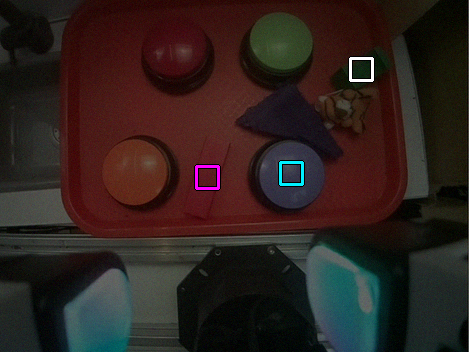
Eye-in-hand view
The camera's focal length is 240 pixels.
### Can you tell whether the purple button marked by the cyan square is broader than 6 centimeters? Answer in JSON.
{"result": true}

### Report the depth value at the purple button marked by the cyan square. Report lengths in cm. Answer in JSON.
{"result_cm": 25.9}

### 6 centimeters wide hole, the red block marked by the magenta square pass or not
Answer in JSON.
{"result": true}

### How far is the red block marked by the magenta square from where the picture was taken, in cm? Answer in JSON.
{"result_cm": 28.0}

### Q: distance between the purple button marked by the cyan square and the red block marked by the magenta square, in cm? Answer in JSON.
{"result_cm": 9.4}

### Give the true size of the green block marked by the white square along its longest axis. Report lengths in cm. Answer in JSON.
{"result_cm": 7.0}

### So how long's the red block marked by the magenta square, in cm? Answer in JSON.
{"result_cm": 9.2}

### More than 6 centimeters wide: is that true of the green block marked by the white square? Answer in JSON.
{"result": false}

